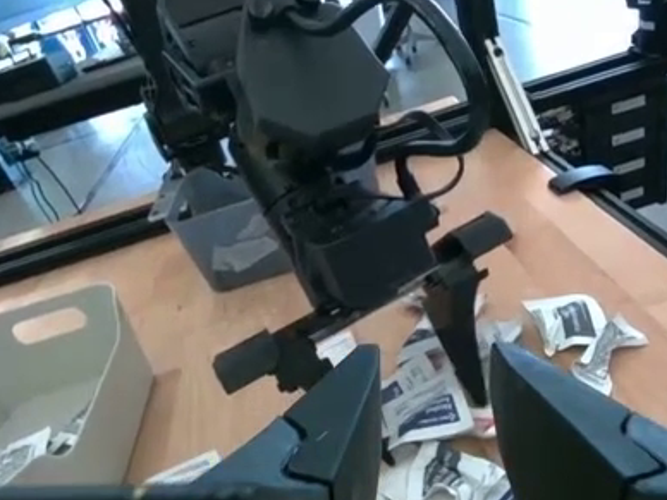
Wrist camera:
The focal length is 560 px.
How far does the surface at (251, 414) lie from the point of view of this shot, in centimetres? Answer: 37.0 cm
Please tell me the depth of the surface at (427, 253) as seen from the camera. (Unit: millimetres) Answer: 258 mm
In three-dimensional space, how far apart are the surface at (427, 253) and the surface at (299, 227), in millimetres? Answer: 63 mm
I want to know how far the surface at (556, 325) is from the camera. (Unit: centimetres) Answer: 34.0 cm
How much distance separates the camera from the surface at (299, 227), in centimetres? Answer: 27.4 cm
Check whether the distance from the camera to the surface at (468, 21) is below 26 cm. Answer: no
